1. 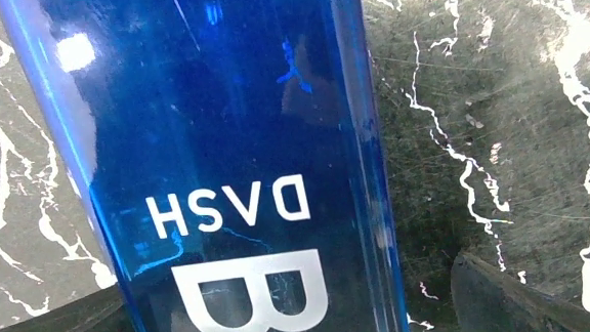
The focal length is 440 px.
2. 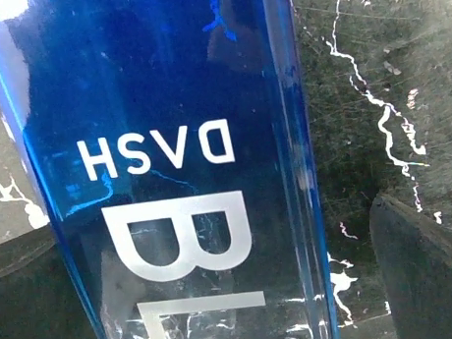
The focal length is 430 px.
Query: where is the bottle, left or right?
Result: left
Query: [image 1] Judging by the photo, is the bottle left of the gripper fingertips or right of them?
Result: left
